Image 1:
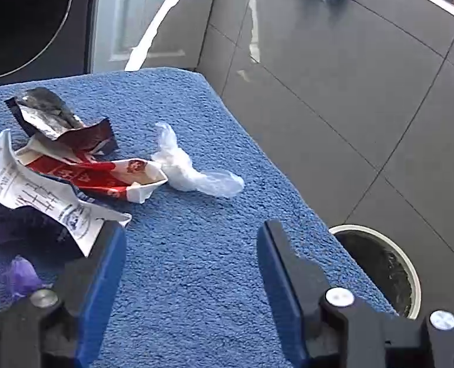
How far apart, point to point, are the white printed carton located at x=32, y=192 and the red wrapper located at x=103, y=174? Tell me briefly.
Somewhere around 3.3 inches.

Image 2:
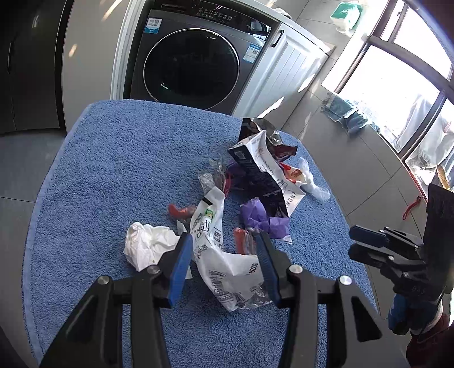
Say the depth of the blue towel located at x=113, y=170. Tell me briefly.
Looks like 8.2 inches.

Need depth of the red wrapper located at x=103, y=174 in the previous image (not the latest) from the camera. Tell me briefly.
Roughly 12.7 inches.

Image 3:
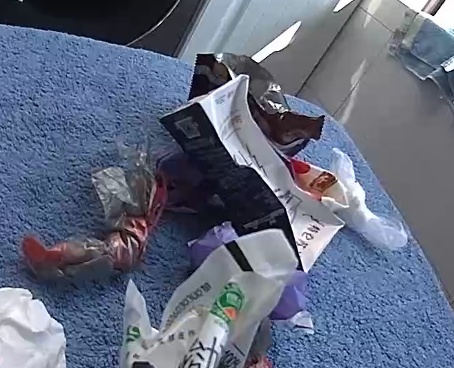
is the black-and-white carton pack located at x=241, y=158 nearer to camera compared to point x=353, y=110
yes

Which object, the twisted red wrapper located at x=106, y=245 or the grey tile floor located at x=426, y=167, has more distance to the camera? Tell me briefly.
The farther one is the grey tile floor.

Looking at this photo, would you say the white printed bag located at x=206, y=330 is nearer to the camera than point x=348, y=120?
yes

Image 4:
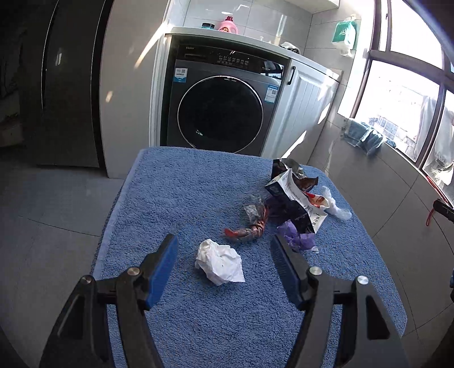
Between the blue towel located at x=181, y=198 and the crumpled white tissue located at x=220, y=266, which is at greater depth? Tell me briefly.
The blue towel is the more distant one.

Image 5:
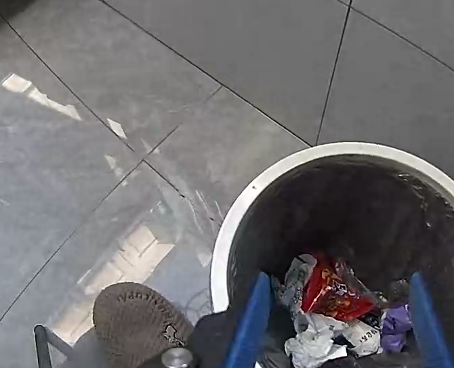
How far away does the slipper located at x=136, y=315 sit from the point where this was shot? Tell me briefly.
Close to 20.5 inches.

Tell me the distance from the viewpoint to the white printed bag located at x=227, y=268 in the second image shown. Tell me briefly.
Roughly 4.9 inches from the viewpoint.

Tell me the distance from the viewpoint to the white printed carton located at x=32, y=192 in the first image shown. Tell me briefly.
Approximately 9.8 inches.

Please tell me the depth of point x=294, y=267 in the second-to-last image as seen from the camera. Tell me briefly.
It's roughly 3.0 inches from the lens.

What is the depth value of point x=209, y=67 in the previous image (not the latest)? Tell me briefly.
About 28.7 inches.

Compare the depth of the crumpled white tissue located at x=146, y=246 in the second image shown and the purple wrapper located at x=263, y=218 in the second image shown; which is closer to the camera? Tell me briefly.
The crumpled white tissue is closer.

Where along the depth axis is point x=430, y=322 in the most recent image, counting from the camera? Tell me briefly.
The camera is 3.4 inches from point x=430, y=322 in the most recent image.

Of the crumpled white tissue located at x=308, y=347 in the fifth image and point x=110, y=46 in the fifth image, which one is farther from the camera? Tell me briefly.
I'd go with point x=110, y=46 in the fifth image.

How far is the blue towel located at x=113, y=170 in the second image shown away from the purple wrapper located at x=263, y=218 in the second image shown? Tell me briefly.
roughly 8.5 inches

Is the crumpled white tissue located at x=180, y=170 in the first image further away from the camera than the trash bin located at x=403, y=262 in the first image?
no

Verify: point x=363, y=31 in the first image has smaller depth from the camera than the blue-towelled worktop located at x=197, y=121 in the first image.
no

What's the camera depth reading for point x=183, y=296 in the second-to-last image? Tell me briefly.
Roughly 7.3 inches.

